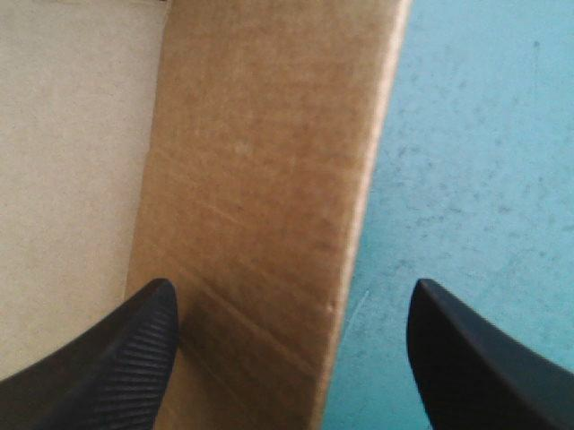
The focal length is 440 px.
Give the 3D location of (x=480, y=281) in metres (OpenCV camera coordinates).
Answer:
(0.085, 0.038, 0.195)

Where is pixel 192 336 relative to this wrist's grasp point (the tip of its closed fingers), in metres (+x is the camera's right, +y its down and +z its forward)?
(-0.029, 0.009, 0.007)

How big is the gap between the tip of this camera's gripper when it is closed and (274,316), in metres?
0.026

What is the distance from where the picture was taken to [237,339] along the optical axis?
10.9 centimetres

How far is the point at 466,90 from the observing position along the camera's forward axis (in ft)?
0.618

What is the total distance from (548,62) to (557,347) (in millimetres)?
124

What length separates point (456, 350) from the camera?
0.301ft

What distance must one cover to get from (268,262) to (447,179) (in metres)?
0.118

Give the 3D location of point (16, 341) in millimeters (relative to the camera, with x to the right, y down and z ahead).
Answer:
(-114, 63, 189)

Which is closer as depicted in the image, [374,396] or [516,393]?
[516,393]

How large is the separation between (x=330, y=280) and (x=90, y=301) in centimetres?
14.3

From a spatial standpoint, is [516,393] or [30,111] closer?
[516,393]

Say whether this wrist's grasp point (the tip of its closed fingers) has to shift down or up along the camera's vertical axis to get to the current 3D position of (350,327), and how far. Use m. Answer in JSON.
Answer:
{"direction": "down", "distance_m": 0.026}

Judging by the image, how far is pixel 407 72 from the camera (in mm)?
187

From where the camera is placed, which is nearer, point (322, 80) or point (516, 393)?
point (516, 393)

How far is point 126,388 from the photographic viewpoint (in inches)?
3.50

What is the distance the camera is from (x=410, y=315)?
11.9cm

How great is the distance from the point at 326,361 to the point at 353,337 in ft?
0.385

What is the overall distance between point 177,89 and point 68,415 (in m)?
0.118

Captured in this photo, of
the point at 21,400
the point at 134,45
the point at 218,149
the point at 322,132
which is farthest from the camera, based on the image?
the point at 134,45

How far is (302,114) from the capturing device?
9.4 cm

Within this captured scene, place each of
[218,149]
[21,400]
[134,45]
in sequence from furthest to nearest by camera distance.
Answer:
1. [134,45]
2. [218,149]
3. [21,400]

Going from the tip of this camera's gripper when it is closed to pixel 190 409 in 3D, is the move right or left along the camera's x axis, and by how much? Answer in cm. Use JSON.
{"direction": "left", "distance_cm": 2.9}

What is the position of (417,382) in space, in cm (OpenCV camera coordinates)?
(3.4, 4.8, 11.5)

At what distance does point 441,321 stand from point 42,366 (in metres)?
0.079

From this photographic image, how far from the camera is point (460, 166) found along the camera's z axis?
19.1cm

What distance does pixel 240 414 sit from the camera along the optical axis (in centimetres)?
10.6
